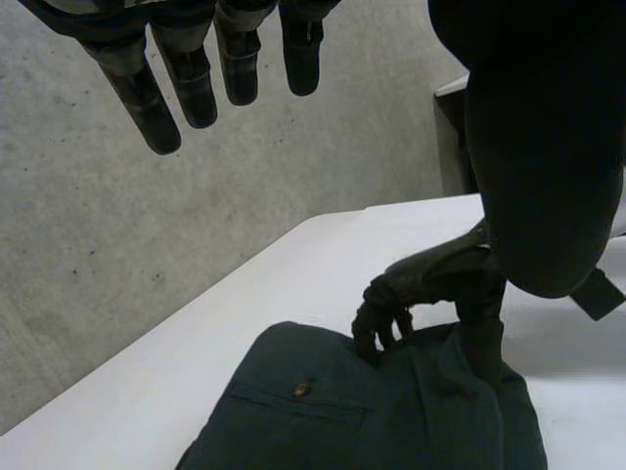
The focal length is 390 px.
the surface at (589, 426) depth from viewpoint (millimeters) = 260
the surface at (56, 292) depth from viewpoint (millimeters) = 581
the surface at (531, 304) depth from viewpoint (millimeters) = 390
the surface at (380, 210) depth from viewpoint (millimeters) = 849
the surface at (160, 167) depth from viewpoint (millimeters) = 716
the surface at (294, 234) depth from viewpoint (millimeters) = 914
